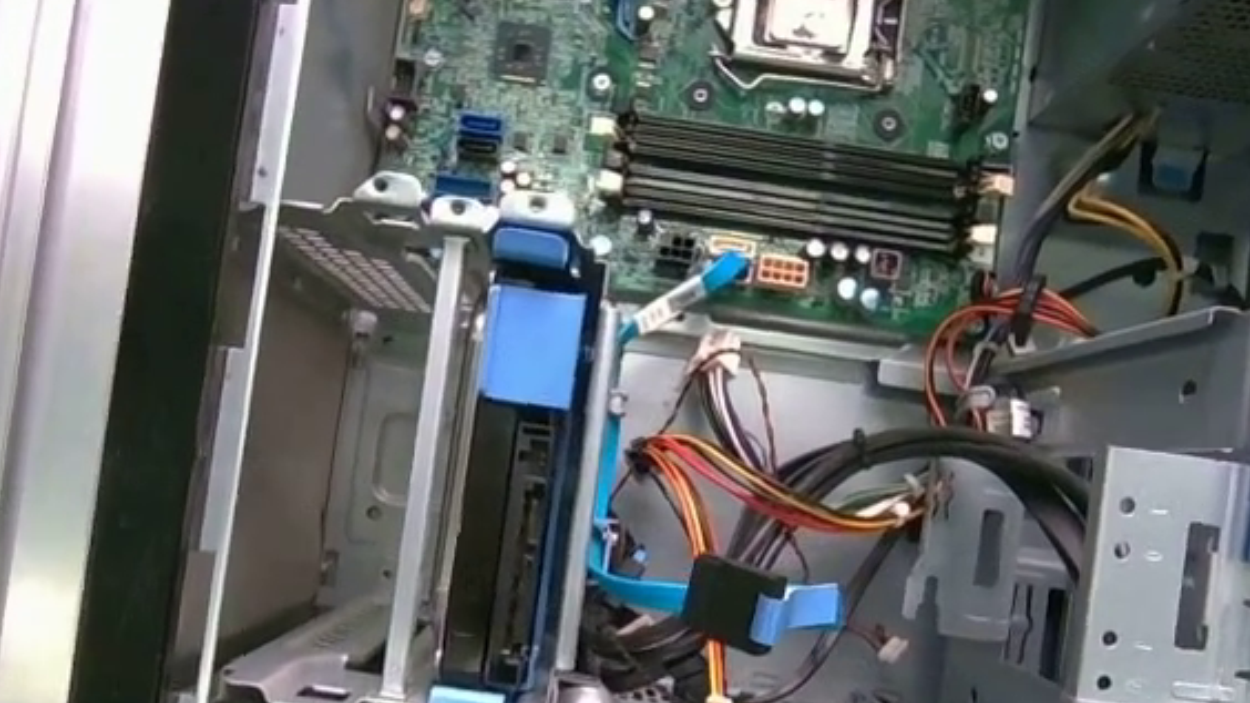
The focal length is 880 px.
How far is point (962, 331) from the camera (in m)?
0.344
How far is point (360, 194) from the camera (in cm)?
20.0
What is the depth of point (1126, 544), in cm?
19.8
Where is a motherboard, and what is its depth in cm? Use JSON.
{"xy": [787, 92], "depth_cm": 34.6}
